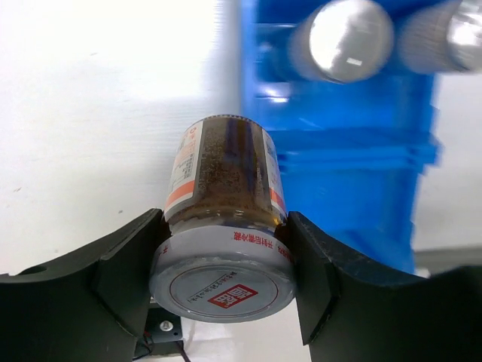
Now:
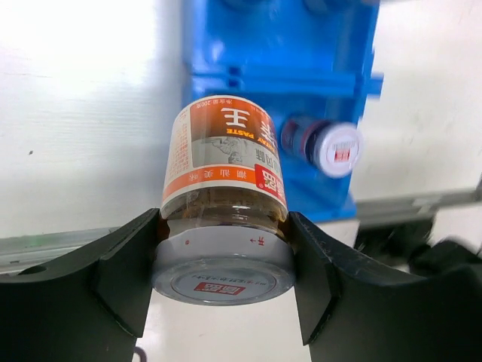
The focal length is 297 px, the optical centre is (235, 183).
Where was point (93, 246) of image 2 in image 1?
on the gripper
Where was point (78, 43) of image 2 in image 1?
[158, 125]
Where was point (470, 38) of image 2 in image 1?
out of view
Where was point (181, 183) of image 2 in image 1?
moved
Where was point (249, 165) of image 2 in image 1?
moved
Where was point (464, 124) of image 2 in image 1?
out of view
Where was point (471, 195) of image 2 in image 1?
out of view
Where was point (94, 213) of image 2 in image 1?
hidden
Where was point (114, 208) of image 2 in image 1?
hidden
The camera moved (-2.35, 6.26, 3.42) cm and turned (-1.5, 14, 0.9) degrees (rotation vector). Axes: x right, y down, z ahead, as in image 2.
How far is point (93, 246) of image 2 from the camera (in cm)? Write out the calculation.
In image 1: it moves with the camera, so can't triangulate
Depth: about 9.6 cm
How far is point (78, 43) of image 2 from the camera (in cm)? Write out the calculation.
In image 1: (158, 125)
Lens distortion: small
Corrected for the turn = (158, 125) rotated by (1.5, -14, -0.9) degrees = (72, 112)
Disparity in y = 112 - 43 = 69 px
Pixels from centre = 112 - 183 = -71 px
Depth = (focal length * move down - pixels from centre * move ahead) / disparity = (297 * 6.26 - (-71) * 3.42) / 69 = (1859.22 - (-242.82)) / 69 = 2102.04 / 69 = 30.5 cm
